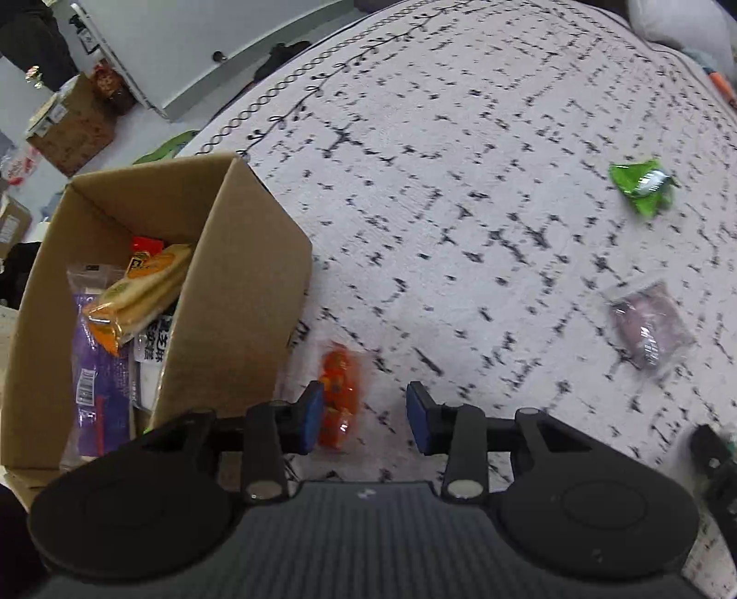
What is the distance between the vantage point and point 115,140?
3.194 ft

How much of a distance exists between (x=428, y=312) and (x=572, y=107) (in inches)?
8.32

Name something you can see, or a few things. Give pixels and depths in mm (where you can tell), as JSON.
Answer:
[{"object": "open cardboard box", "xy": [248, 276], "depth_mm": 132}, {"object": "purple pack", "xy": [99, 368]}, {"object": "patterned cloth", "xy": [460, 138], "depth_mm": 210}, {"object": "yellow-orange biscuit pack", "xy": [137, 295], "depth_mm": 153}, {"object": "small orange snack packet", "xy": [339, 392], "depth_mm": 173}]

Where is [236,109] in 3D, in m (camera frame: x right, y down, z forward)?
(-0.111, -0.171, 0.246)

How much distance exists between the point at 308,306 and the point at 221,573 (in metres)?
0.17

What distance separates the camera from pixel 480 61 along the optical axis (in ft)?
0.74

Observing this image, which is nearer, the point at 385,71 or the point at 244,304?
the point at 244,304

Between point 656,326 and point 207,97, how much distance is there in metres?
1.31

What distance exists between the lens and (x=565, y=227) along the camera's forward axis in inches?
7.17

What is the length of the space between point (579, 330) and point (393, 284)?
11.1 cm

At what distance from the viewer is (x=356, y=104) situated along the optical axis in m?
0.23

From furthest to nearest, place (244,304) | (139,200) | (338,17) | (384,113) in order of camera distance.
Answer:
(338,17)
(384,113)
(139,200)
(244,304)

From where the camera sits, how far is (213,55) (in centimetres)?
86.1

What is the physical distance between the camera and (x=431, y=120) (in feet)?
0.71

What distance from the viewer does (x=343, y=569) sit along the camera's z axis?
0.04 metres

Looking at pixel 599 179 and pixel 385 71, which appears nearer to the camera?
pixel 599 179

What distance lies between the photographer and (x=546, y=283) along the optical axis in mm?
175

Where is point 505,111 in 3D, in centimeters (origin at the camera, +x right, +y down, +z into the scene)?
(10.4, -14.5, 20.9)
